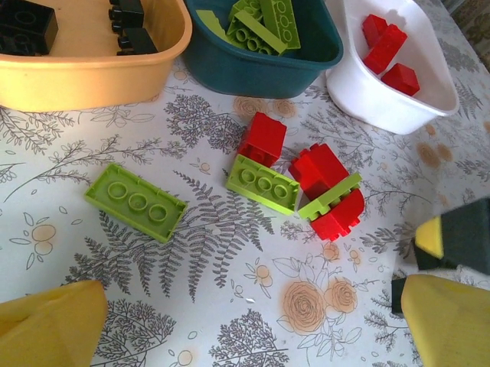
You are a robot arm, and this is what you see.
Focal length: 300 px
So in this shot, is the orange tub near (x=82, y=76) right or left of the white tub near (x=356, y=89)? left
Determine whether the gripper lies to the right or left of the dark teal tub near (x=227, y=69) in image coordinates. right
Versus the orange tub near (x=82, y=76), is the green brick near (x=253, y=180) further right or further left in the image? right
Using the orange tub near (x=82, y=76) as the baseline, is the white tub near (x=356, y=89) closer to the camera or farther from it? farther
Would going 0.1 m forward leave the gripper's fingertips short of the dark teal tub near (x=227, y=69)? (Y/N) Y
